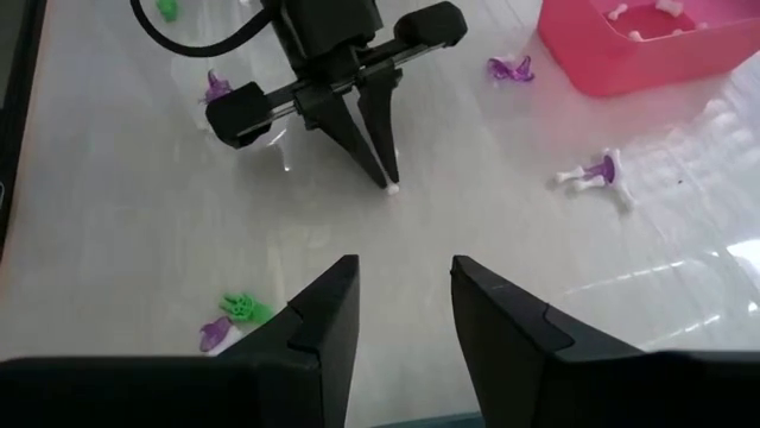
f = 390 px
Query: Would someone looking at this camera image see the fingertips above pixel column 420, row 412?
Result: Yes.
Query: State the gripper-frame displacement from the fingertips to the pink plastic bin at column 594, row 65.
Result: Estimate: 17.0 cm to the right, 5.6 cm up and 24.8 cm forward.
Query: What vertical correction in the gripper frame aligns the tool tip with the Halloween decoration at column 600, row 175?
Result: The up/down move of the end effector in its own frame that lines it up with the Halloween decoration at column 600, row 175 is 2.4 cm down.
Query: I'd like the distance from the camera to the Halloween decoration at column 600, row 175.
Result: Maybe 30.2 cm.
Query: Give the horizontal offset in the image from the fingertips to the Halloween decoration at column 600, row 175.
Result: 16.3 cm to the right or so.
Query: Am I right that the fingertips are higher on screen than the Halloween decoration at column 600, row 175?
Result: No.
